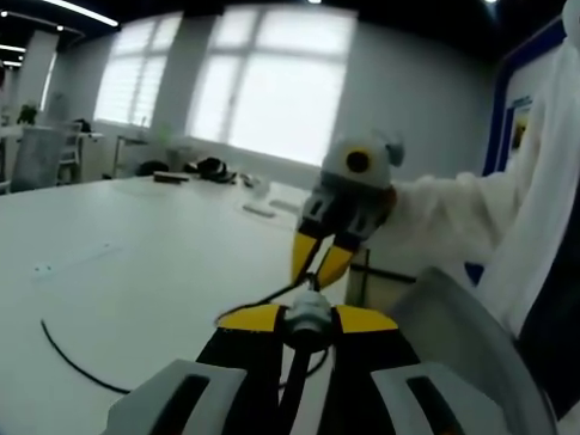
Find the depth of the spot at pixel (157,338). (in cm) 34.7 cm
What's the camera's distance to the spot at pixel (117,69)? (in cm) 272.3 cm
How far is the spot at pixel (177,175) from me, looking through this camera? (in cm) 140.0 cm
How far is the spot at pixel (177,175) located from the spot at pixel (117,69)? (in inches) 121.7 in
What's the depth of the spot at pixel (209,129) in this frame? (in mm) 2576 mm
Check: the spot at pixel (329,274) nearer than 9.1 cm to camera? no
